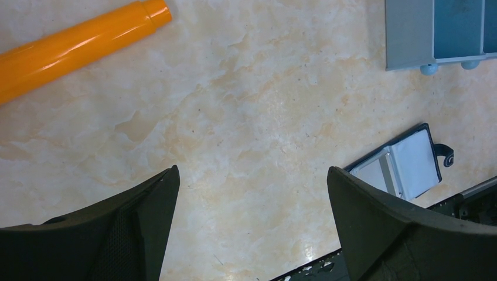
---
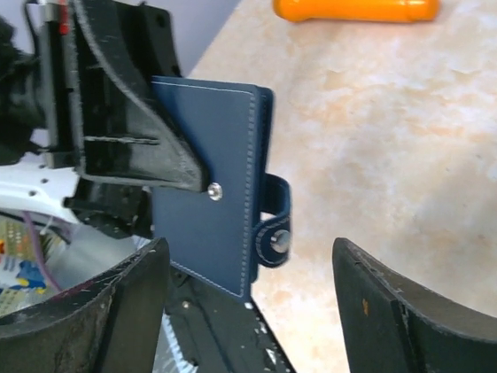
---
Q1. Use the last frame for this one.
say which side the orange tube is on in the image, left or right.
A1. Right

